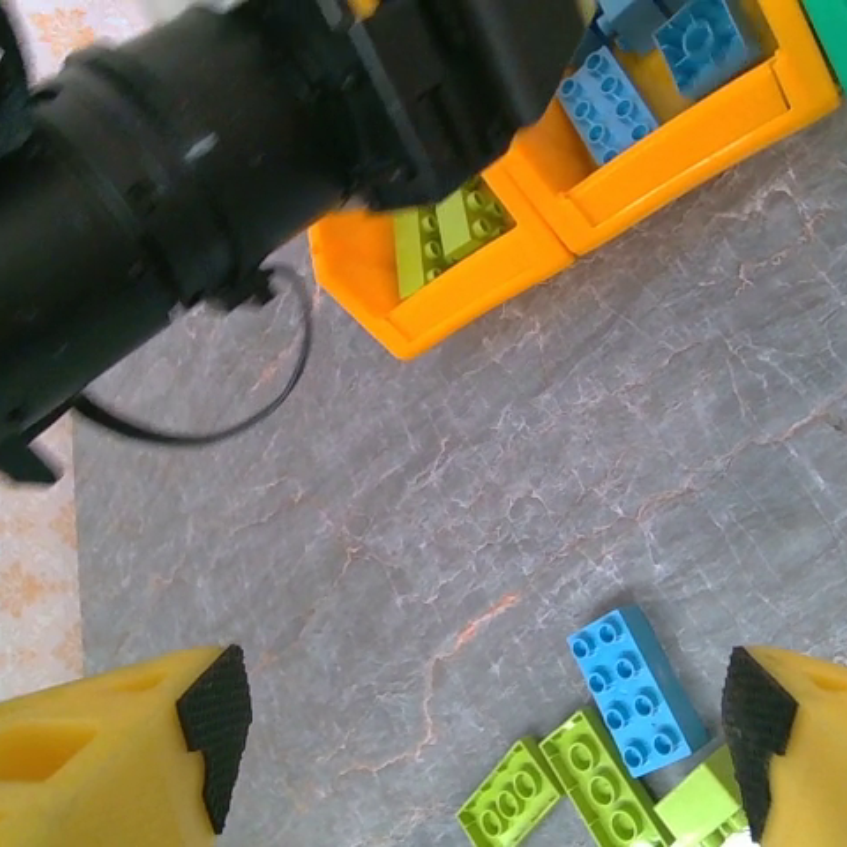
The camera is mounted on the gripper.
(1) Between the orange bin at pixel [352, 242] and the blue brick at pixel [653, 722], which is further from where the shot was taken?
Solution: orange bin
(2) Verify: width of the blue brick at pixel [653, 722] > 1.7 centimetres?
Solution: Yes
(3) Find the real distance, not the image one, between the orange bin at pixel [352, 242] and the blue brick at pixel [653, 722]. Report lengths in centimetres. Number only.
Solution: 28.0
